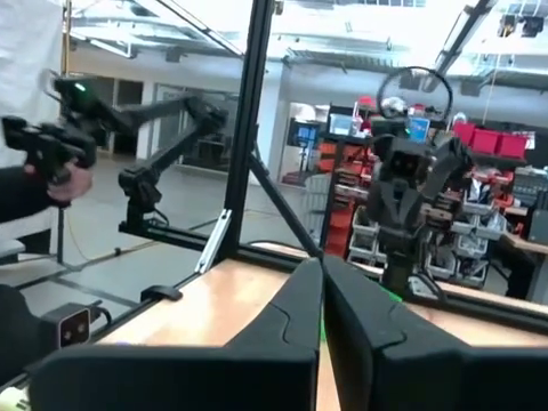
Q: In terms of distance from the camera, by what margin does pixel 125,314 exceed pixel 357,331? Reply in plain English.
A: Roughly 0.45 m.
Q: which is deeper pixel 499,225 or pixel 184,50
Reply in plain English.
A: Farther: pixel 184,50
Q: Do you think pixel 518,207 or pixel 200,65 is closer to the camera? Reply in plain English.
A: Pixel 518,207 is closer.
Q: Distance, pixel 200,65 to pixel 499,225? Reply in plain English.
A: I'd say 3.70 m.
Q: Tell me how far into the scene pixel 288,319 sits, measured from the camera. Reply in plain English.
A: Pixel 288,319 sits about 0.07 m away.
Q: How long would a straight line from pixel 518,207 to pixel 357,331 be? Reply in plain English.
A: It comes to 2.43 m.
